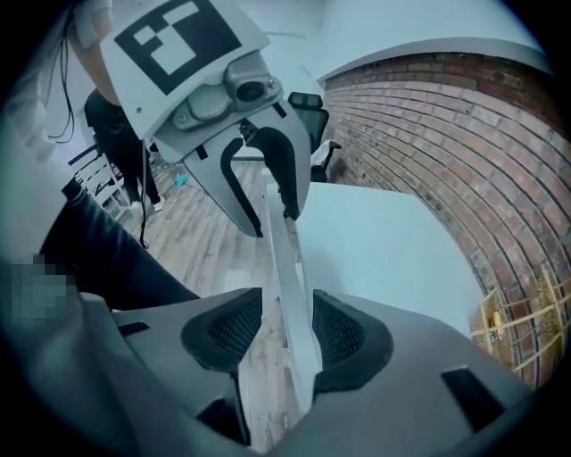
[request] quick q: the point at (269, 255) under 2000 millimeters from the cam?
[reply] Yes.
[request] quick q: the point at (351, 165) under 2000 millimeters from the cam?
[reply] Yes.
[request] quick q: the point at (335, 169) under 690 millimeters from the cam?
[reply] No.
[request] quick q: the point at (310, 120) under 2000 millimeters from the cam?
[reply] Yes.
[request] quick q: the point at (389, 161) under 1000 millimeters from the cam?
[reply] Yes.
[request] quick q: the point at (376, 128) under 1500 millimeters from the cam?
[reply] Yes.
